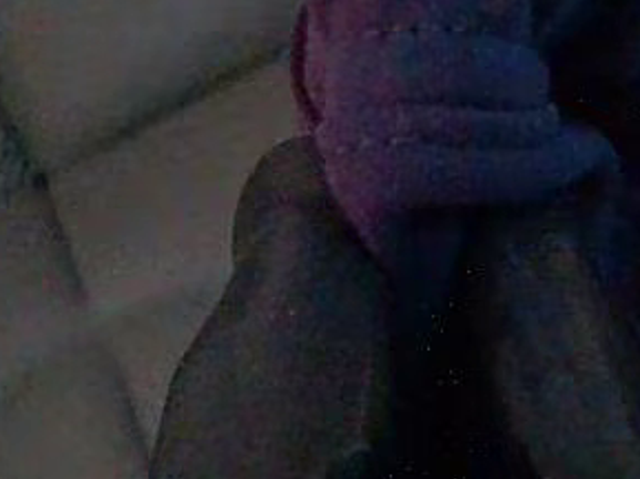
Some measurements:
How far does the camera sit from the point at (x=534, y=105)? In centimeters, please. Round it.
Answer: 7
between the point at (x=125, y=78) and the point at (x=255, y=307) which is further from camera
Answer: point at (x=125, y=78)
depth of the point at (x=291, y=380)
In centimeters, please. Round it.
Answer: 6
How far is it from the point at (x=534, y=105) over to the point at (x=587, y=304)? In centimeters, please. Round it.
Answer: 2
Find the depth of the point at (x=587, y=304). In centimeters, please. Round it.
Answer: 7
